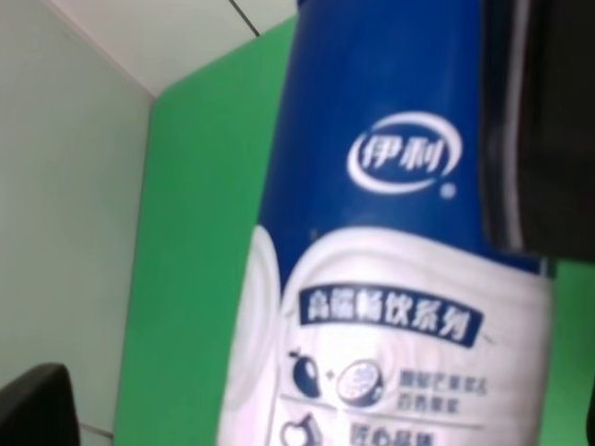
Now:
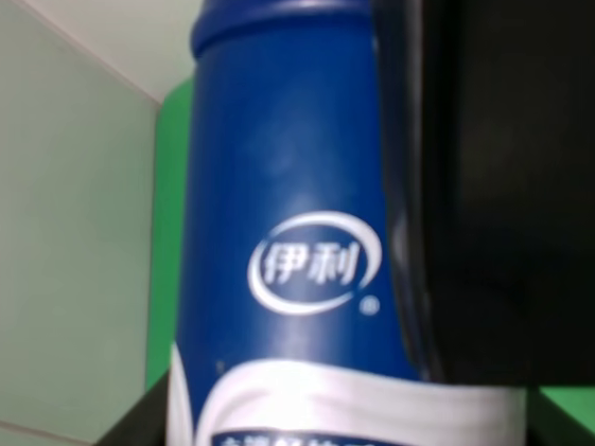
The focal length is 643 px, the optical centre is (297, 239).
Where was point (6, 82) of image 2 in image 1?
[4, 58]
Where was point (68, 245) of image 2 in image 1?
[51, 224]
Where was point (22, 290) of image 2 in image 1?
[3, 264]
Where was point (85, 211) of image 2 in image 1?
[70, 193]
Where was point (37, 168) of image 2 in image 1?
[27, 146]
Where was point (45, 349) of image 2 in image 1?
[21, 323]
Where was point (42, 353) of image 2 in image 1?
[18, 327]
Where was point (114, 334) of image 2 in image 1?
[89, 316]
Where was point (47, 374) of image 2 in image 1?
[21, 349]
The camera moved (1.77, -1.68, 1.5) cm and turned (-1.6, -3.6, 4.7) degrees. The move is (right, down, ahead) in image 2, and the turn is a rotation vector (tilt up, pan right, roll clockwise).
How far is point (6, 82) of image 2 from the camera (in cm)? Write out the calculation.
In image 1: (4, 58)
Lens distortion: small
Without the rotation = (4, 58) rotated by (1.6, 3.6, -4.7) degrees = (35, 66)
Parallax in x = 35 - 6 = 29 px
Pixels from centre = 35 - 297 = -262 px
Depth = (focal length * move right - pixels from centre * move ahead) / parallax = (643 * 1.77 - (-262) * 1.5) / 29 = (1138.11 - (-393)) / 29 = 1531.11 / 29 = 52.8 cm
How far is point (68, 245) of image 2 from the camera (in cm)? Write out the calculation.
In image 1: (51, 224)
Lens distortion: small
Without the rotation = (51, 224) rotated by (1.6, 3.6, -4.7) degrees = (95, 225)
Parallax in x = 95 - 68 = 27 px
Pixels from centre = 95 - 297 = -202 px
Depth = (focal length * move right - pixels from centre * move ahead) / parallax = (643 * 1.77 - (-202) * 1.5) / 27 = (1138.11 - (-303)) / 27 = 1441.11 / 27 = 53.4 cm
